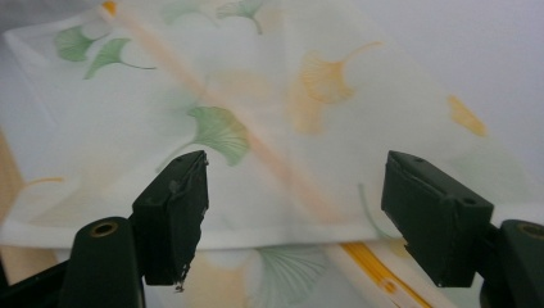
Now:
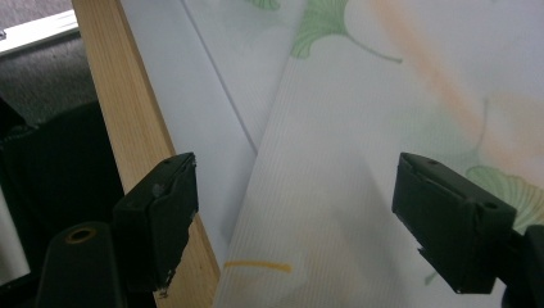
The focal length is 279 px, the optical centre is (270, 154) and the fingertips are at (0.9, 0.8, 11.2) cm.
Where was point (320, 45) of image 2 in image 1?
[102, 71]
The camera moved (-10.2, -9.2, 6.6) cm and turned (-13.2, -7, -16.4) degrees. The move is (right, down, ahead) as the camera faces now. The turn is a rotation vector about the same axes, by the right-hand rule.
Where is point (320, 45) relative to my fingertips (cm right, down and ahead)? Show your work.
Same point in image 1: (102, 71)
Lens distortion: small
With the camera's turn undone = (102, 71) rotated by (13.2, 7, 16.4) degrees = (169, -41)
Shift in x = 169 - 320 = -151 px
Pixels from centre = 169 - 270 = -101 px
Depth = (focal length × move right - pixels from centre × move ahead) / shift = (279 × (-10.2) - (-101) × 6.6) / (-151) = (-2845.8 - (-666.6)) / (-151) = -2179.2 / (-151) = 14.4 cm
Right of the camera = (x - centre x) × depth / focal length = (320 - 270) × 14.4 / 279 = 2.6 cm
Down from the camera = (y - centre y) × depth / focal length = (45 - 154) × 14.4 / 279 = -5.6 cm
From the fingertips = (right, down, depth) - fingertips = (2.6, -5.6, 14.4) - (0.9, 0.8, 11.2) = (1.7, -6.4, 3.2) cm
If I closed now, would that point be between the fingertips? no
